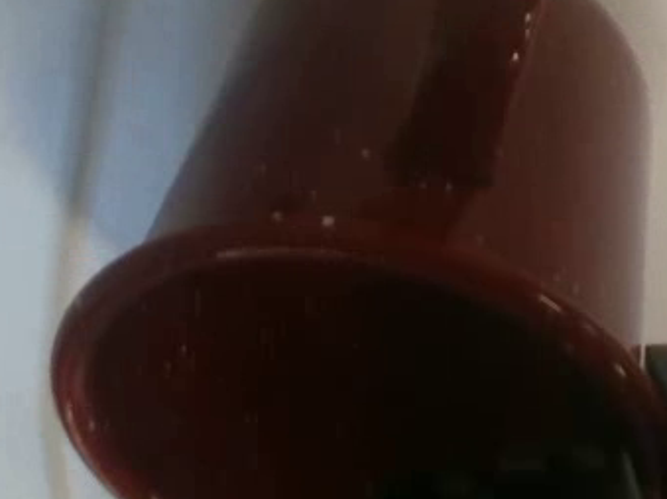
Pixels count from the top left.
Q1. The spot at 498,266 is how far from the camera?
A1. roughly 141 mm

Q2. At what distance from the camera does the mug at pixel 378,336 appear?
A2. roughly 225 mm

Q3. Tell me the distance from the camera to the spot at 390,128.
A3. roughly 157 mm

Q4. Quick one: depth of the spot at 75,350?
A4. roughly 167 mm

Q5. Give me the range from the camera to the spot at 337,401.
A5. roughly 220 mm

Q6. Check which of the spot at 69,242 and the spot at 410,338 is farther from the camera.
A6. the spot at 69,242

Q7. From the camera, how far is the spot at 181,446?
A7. roughly 199 mm

